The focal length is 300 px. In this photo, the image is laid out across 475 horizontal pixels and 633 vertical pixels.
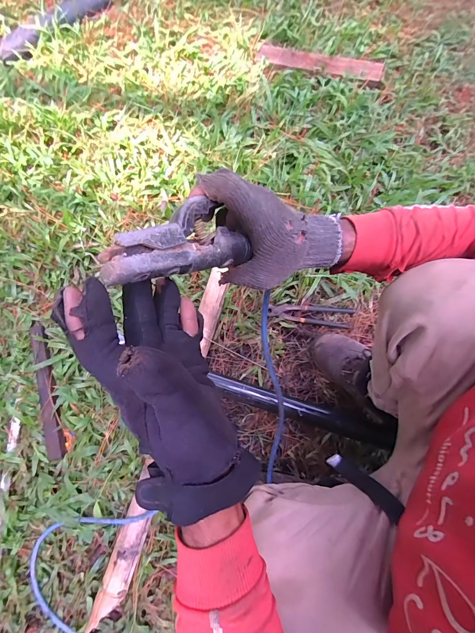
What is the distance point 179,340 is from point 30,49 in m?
1.359

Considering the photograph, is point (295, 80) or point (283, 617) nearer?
point (283, 617)

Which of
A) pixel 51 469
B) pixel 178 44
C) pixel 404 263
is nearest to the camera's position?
pixel 404 263

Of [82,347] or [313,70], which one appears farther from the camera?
[313,70]

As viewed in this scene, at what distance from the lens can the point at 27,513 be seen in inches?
23.71

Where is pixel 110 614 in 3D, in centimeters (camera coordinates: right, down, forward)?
(-26.5, 61.9, 56.4)

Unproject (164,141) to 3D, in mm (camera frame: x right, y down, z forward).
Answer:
(-225, -517, 941)

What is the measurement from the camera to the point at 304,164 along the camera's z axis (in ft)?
3.036

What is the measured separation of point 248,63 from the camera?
1.057 metres

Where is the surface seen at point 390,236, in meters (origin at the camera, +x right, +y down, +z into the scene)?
(0.174, -0.089, 0.372)

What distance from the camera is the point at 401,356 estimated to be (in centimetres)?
37.3

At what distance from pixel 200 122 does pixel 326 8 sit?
0.640 meters

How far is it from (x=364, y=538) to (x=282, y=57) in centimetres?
130.9

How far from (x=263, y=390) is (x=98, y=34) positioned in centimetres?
134.1

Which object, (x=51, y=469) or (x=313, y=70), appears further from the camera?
(x=313, y=70)

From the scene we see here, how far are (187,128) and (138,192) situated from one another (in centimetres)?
26.9

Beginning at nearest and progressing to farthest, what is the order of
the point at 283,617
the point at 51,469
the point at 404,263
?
the point at 283,617
the point at 404,263
the point at 51,469

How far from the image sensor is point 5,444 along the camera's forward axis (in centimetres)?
65.2

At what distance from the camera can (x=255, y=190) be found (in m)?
0.318

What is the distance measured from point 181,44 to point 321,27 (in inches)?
18.62

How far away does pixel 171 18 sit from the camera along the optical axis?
1133 millimetres

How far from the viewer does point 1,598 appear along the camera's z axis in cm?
55.5

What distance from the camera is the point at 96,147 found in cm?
89.6
